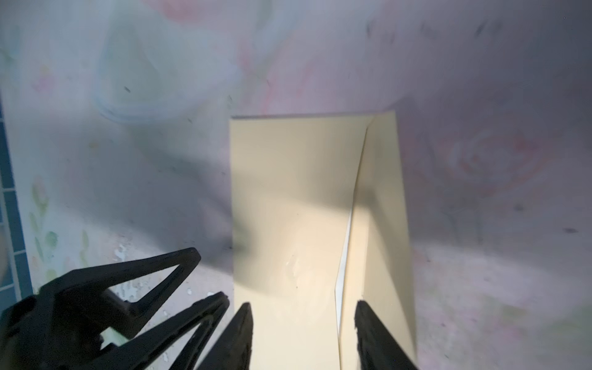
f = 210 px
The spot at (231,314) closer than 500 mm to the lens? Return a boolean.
true

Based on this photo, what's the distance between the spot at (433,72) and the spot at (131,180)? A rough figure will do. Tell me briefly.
It's about 294 mm.

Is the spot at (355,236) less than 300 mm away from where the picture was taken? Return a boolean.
true

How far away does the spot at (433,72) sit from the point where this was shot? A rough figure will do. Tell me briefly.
Close to 114 mm.

